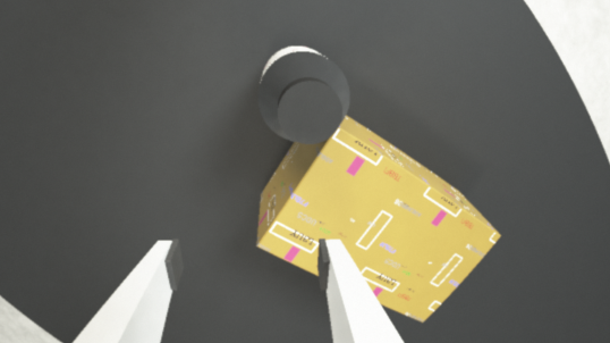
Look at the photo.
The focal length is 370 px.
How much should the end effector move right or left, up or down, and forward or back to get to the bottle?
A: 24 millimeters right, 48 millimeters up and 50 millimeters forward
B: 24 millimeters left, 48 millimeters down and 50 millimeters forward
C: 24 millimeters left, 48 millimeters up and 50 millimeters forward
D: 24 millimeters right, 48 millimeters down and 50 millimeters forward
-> A: 24 millimeters right, 48 millimeters up and 50 millimeters forward
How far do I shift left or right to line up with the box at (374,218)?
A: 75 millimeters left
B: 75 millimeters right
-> B: 75 millimeters right
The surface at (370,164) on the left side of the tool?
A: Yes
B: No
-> B: No
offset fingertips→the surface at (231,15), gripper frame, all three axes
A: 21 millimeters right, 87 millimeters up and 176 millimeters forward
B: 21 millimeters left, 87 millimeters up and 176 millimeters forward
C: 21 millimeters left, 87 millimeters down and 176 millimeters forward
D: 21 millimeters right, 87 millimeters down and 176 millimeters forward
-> B: 21 millimeters left, 87 millimeters up and 176 millimeters forward
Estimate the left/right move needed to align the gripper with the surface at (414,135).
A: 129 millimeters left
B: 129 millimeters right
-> B: 129 millimeters right
